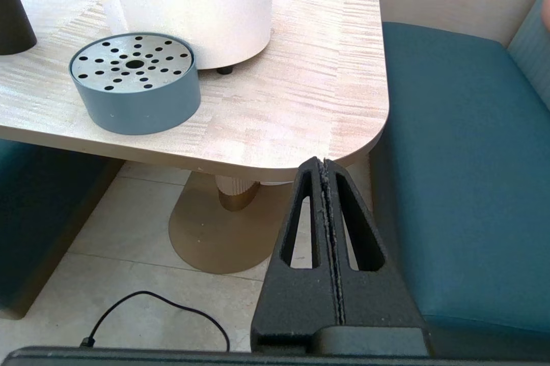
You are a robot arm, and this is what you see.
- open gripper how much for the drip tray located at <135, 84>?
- It measures about 11.2 centimetres.
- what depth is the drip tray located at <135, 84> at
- Roughly 30.6 centimetres from the viewpoint.
